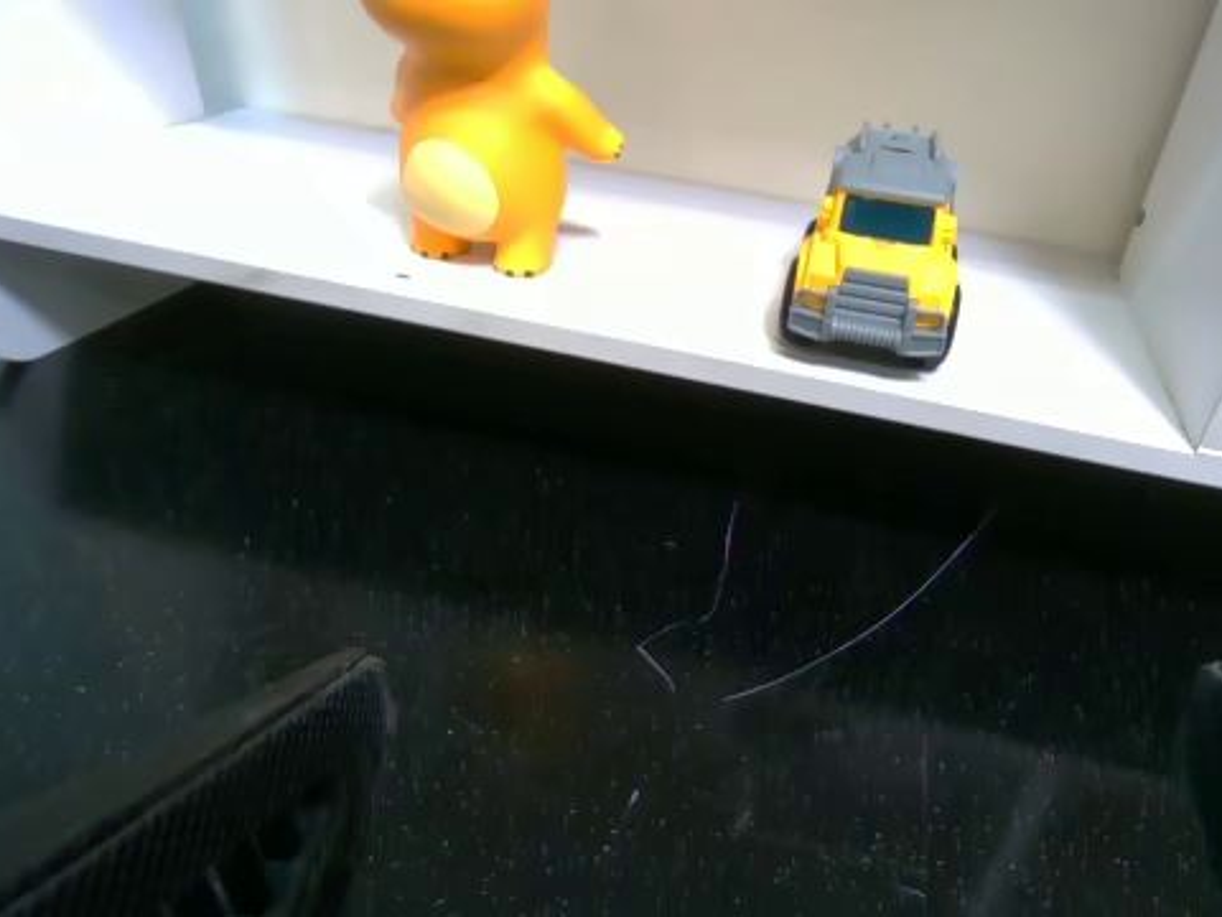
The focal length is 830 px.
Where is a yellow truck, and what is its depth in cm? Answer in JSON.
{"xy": [884, 245], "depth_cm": 28.7}
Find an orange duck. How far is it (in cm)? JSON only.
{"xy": [479, 128], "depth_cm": 30.5}
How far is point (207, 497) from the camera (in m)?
0.35
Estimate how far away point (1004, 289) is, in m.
0.39
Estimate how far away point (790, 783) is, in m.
0.27
